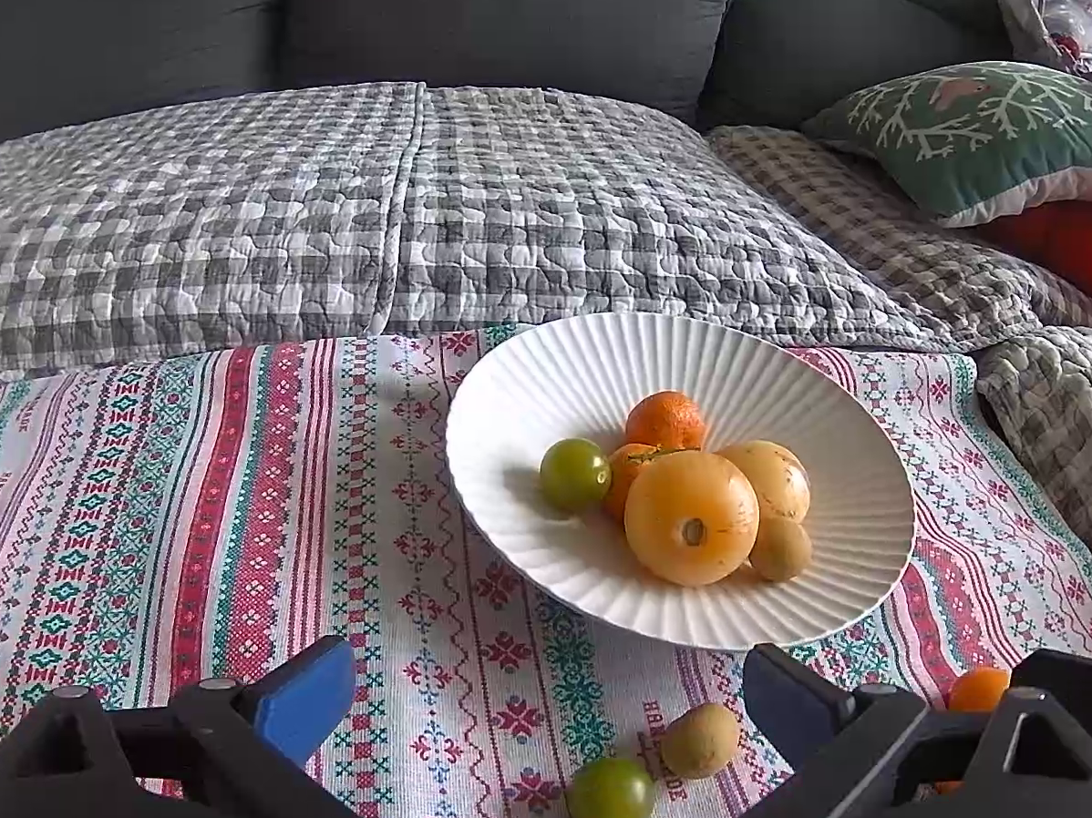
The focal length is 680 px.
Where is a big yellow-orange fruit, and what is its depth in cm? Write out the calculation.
Pixel: (688, 504)
Edge pixels: (679, 584), (703, 452)
Apparent size = √((703 − 679)² + (584 − 452)²) = 134 px
True size ≈ 5.0 cm
Depth = focal length × true size / apparent size = 680 × 5.0 / 134 = 25.4 cm
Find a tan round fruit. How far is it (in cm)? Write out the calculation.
Pixel: (779, 479)
Edge pixels: (747, 442), (803, 518)
Apparent size = √((803 − 747)² + (518 − 442)²) = 94 px
True size ≈ 4.0 cm
Depth = focal length × true size / apparent size = 680 × 4.0 / 94 = 28.9 cm
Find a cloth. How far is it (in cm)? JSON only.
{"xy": [131, 532], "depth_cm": 26.4}
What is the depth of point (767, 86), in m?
0.748
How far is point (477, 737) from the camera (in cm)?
22.5
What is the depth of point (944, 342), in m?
0.413
